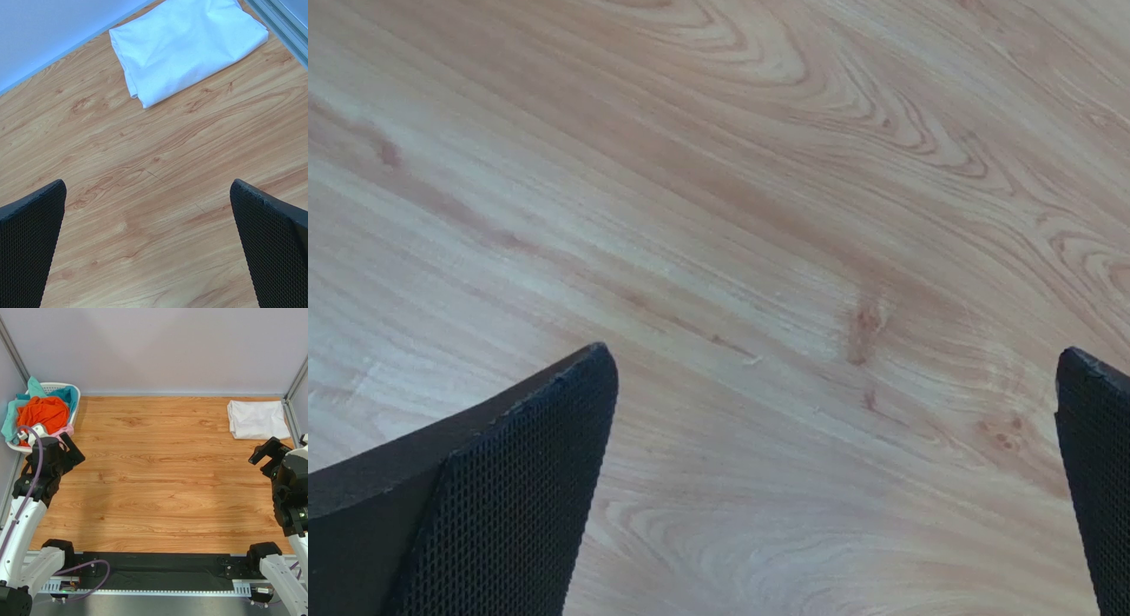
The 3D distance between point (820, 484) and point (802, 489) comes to 0.3in.
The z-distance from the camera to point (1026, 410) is 14.2in.
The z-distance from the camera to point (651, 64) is 13.1in.
